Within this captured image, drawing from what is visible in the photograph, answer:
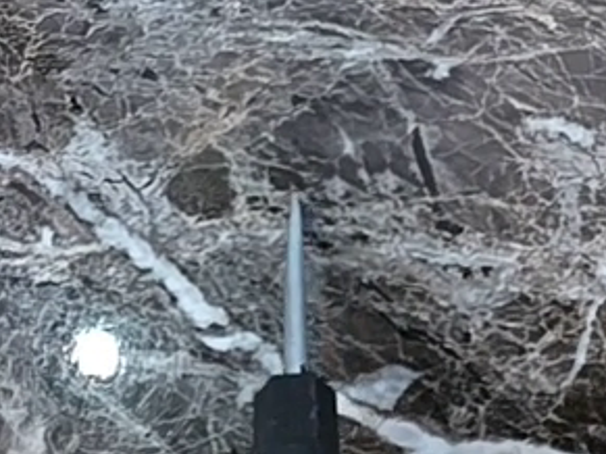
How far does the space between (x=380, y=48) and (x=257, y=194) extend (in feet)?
0.151

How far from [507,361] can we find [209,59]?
0.326ft

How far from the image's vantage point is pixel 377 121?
15.8 cm

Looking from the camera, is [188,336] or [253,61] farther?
[253,61]

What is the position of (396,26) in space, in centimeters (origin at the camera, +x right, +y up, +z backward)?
(2.3, 4.8, -16.7)

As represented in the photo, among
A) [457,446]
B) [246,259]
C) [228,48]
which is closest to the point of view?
[457,446]

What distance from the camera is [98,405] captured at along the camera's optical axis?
14.3 cm

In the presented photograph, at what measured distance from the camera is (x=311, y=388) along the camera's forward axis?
10.8cm

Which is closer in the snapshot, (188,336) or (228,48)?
(188,336)

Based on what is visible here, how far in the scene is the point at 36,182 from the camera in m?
0.166

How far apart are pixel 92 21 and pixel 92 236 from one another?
0.064m

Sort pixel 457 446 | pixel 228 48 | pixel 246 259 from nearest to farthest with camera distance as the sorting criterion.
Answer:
pixel 457 446 → pixel 246 259 → pixel 228 48

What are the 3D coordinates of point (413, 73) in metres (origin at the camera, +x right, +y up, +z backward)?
(0.026, 0.035, -0.161)

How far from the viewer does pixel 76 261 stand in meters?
0.156

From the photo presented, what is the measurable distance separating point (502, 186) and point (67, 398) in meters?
0.103

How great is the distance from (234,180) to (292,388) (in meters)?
0.062

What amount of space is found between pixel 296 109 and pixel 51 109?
0.211 feet

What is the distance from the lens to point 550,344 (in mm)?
134

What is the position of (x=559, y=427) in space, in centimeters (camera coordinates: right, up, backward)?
(4.9, -3.9, -12.7)

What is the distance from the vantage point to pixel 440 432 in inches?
5.15

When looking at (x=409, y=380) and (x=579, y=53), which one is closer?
(x=409, y=380)

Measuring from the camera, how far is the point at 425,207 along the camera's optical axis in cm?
14.8

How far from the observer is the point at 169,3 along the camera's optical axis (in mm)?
181
